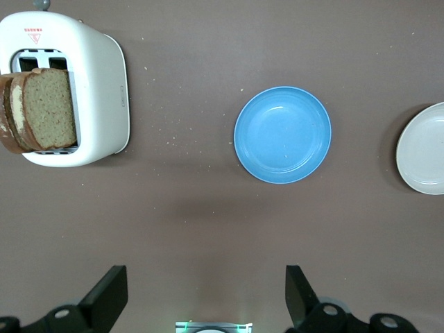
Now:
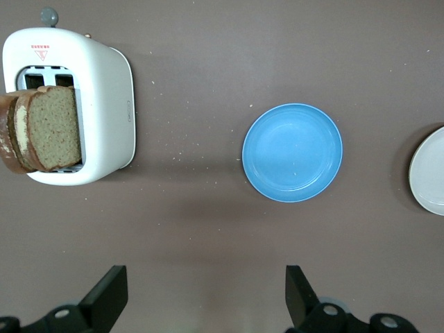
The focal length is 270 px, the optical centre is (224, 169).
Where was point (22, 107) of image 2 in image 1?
[17, 86]
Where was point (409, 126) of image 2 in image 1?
[396, 108]
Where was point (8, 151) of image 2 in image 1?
[5, 130]
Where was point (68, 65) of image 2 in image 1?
[61, 48]
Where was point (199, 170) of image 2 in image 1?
[192, 154]
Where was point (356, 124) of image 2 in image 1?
[345, 106]
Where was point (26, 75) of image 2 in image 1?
[20, 58]
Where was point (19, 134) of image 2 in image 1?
[16, 113]
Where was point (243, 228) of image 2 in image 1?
[237, 210]
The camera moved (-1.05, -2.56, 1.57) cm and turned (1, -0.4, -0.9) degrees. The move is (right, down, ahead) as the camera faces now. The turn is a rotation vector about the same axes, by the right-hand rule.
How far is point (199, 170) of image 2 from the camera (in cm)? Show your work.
In image 1: (192, 154)
Lens distortion: small
Corrected for the turn = (192, 154) rotated by (-1, 0.4, 0.9) degrees = (194, 158)
Disparity in y = 158 − 170 = -12 px
Pixels from centre = 158 − 169 = -11 px
Depth = (focal length × move down − pixels from centre × move ahead) ÷ disparity = (270 × (-2.56) − (-11) × 1.57) ÷ (-12) = (-691.2 − (-17.27)) ÷ (-12) = -673.93 ÷ (-12) = 56.2 cm
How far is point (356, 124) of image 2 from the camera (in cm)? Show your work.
In image 1: (345, 106)
Lens distortion: small
Corrected for the turn = (345, 106) rotated by (-1, 0.4, 0.9) degrees = (348, 113)
Disparity in y = 113 − 124 = -11 px
Pixels from centre = 113 − 169 = -56 px
Depth = (focal length × move down − pixels from centre × move ahead) ÷ disparity = (270 × (-2.56) − (-56) × 1.57) ÷ (-11) = (-691.2 − (-87.92)) ÷ (-11) = -603.28 ÷ (-11) = 54.8 cm
